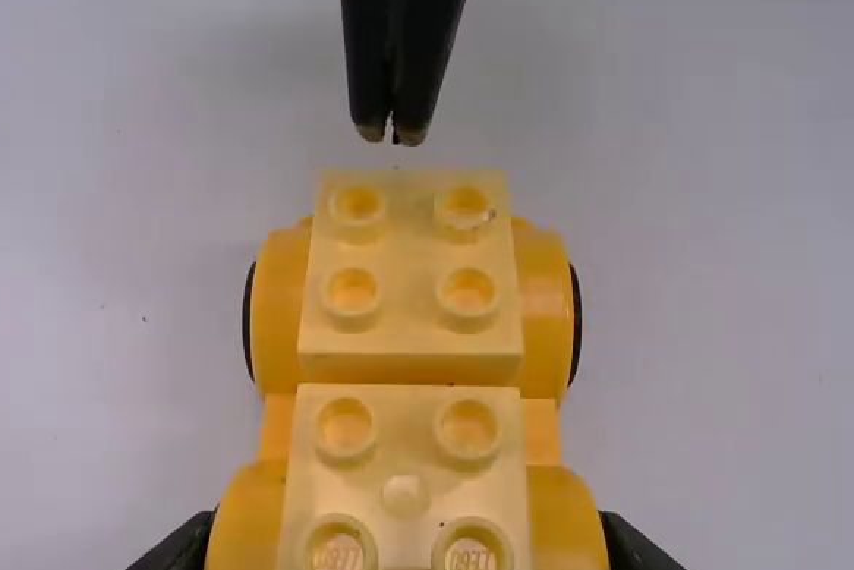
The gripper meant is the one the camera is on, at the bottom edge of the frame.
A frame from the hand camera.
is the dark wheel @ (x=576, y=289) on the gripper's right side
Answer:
Yes.
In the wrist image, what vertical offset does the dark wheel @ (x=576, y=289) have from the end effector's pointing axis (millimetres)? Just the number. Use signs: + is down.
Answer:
-33
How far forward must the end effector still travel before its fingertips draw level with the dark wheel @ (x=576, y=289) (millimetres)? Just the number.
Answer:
32
